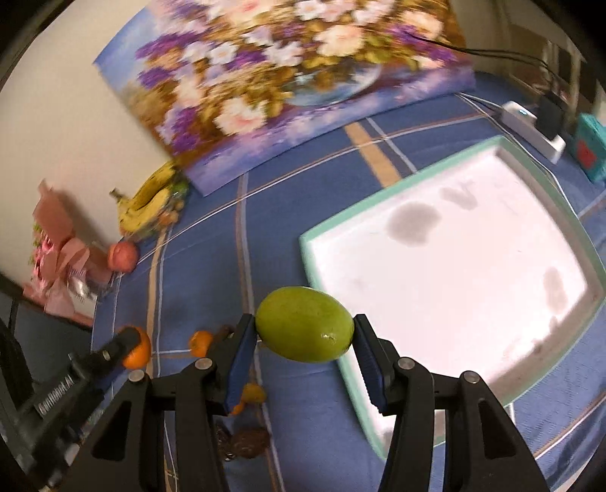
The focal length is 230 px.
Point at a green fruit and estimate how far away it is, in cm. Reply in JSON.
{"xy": [302, 323], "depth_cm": 9.9}
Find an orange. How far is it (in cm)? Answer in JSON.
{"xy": [200, 340], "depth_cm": 25.0}
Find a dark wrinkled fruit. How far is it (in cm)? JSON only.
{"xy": [249, 443], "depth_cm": 17.5}
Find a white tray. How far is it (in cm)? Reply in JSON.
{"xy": [468, 263], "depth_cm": 18.2}
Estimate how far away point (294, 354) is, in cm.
10.2
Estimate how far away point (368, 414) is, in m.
0.155
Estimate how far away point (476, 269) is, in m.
0.176
